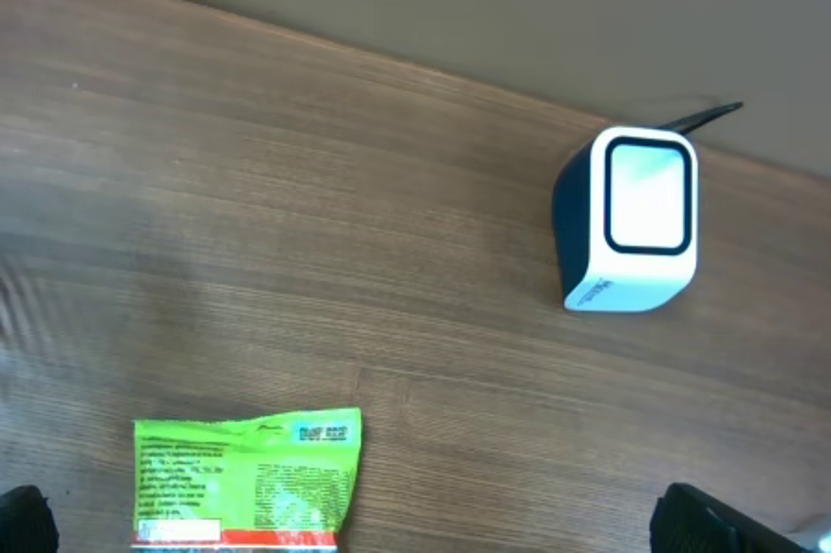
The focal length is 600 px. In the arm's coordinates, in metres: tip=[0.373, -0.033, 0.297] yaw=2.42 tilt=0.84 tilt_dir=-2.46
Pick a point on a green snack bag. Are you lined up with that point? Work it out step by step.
Green snack bag: at (248, 511)
Where the gripper would land, going straight down: (261, 532)
Offset right in the image ~ -0.008 m
Offset up in the image ~ 0.013 m
Image right, in the arm's axes = (cos(yaw), sin(yaw)) = (cos(2.42), sin(2.42)) = (-0.751, 0.661)
Image up, in the arm's axes = (-sin(yaw), cos(yaw)) = (-0.661, -0.751)
Move = offset right * image right + offset up * image up = -0.008 * (-0.751, 0.661) + 0.013 * (-0.661, -0.751) = (-0.003, -0.015) m
Goal = tip + move = (0.373, -0.033) + (-0.003, -0.015) = (0.370, -0.048) m
Length of the move = sqrt((-0.003)**2 + (-0.015)**2) = 0.015 m
Lined up (within 0.02 m)? 0.015 < 0.02, so yes
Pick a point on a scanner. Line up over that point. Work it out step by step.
Scanner: at (632, 217)
Where the gripper would land, going straight down: (261, 532)
Offset right in the image ~ 0.245 m
Offset up in the image ~ 0.215 m
Image right, in the arm's axes = (cos(yaw), sin(yaw)) = (cos(2.42), sin(2.42)) = (-0.751, 0.661)
Image up, in the arm's axes = (-sin(yaw), cos(yaw)) = (-0.661, -0.751)
Move = offset right * image right + offset up * image up = 0.245 * (-0.751, 0.661) + 0.215 * (-0.661, -0.751) = (-0.326, 0.000) m
Goal = tip + move = (0.373, -0.033) + (-0.326, 0.000) = (0.047, -0.033) m
Length of the move = sqrt((-0.326)**2 + 0.000**2) = 0.326 m
Already lined up (within 0.02 m)? 0.326 >= 0.02, so no
